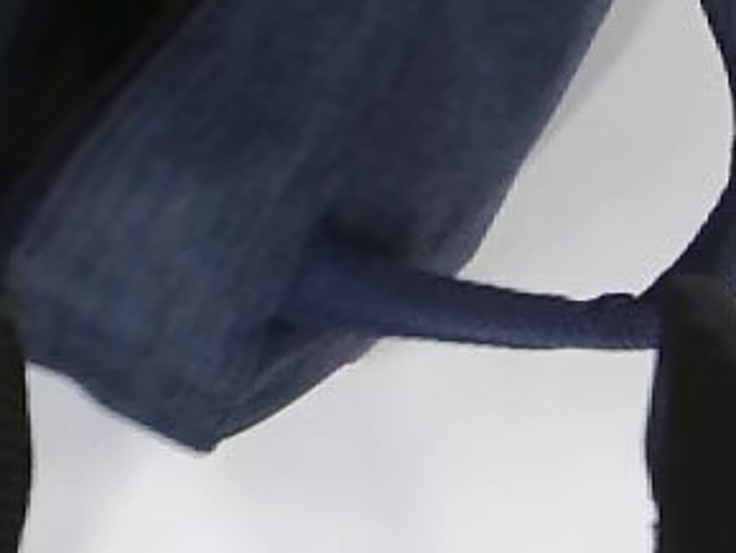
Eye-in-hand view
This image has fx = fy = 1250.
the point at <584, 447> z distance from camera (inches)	16
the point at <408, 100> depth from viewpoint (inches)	10
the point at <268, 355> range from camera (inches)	10
